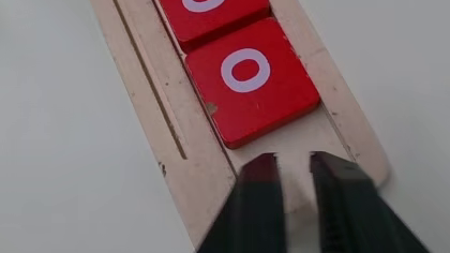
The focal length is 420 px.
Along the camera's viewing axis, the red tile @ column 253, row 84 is 123 millimetres out.
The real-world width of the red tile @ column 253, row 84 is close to 30 millimetres.
